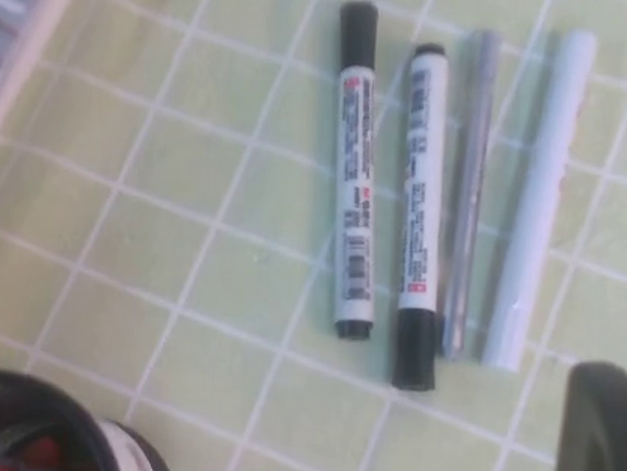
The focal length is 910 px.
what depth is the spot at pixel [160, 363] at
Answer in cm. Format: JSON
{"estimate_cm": 37.1}
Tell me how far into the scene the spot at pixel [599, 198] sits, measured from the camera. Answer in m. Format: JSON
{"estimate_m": 0.380}
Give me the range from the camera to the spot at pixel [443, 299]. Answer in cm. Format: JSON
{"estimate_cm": 37.0}
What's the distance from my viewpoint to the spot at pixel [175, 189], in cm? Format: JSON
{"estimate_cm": 39.2}
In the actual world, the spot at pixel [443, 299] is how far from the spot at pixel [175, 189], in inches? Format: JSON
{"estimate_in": 4.9}
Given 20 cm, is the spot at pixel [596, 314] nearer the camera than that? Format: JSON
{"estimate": false}
